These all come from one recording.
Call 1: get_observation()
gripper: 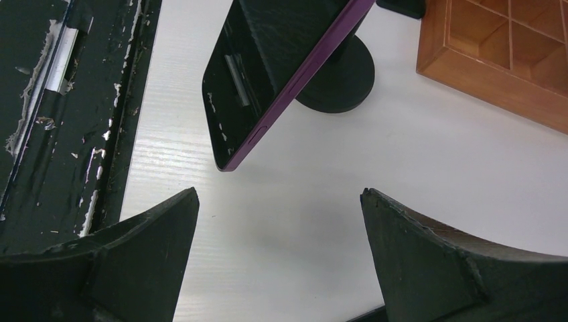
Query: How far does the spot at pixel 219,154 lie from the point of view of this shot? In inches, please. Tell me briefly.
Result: The spot at pixel 219,154 sits about 6.6 inches away.
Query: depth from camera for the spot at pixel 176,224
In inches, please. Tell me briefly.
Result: The camera is 4.7 inches from the spot at pixel 176,224.
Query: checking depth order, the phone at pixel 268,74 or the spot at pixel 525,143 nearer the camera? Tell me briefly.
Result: Closer: the phone at pixel 268,74
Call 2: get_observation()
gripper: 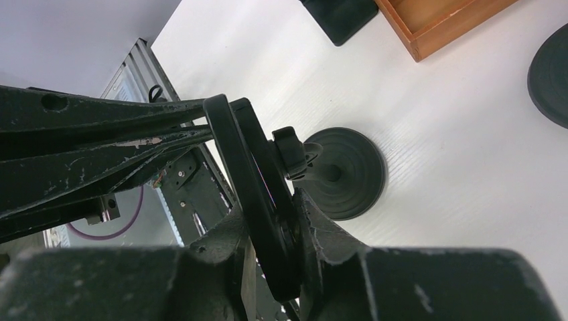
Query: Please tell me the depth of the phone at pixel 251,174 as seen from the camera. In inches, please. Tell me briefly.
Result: 3.5 inches or so.
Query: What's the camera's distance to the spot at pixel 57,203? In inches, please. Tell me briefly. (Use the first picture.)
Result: Its depth is about 8.9 inches.
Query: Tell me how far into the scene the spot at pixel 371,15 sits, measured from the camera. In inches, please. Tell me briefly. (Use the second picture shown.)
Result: Its depth is about 14.5 inches.
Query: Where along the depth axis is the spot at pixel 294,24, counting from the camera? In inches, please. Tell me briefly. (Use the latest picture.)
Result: 17.3 inches.
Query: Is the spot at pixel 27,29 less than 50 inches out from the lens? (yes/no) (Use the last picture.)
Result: yes
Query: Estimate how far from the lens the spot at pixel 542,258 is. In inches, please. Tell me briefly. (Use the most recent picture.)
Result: 9.9 inches or so.
